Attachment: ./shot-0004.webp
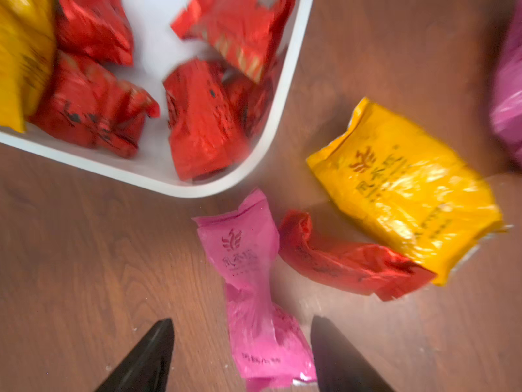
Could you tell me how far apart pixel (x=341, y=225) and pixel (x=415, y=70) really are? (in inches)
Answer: 4.7
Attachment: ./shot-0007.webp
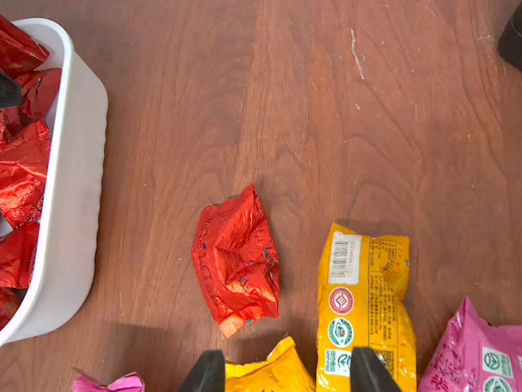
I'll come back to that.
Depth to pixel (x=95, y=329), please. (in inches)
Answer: 10.1
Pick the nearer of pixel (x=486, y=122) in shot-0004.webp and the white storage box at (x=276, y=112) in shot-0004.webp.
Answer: white storage box at (x=276, y=112) in shot-0004.webp
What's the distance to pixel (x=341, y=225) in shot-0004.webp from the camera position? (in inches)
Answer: 7.0
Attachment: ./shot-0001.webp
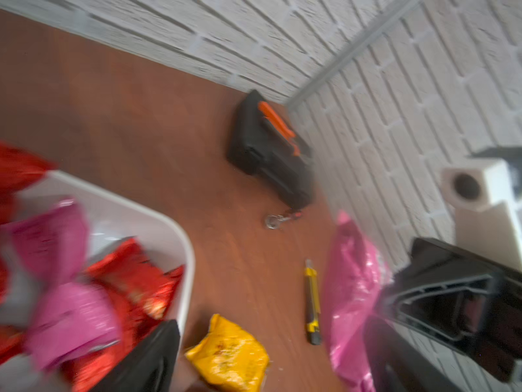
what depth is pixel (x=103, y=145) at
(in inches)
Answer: 11.6
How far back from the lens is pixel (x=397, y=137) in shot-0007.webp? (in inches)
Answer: 9.6
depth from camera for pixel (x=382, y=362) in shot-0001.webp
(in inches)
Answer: 3.0
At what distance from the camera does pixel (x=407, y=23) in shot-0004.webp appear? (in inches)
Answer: 6.7
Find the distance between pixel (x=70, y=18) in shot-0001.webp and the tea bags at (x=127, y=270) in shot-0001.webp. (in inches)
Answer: 13.6
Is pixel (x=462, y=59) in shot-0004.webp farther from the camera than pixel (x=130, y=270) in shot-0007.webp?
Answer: No
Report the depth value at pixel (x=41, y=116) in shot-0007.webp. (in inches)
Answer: 11.8
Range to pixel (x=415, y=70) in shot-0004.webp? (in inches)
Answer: 6.7
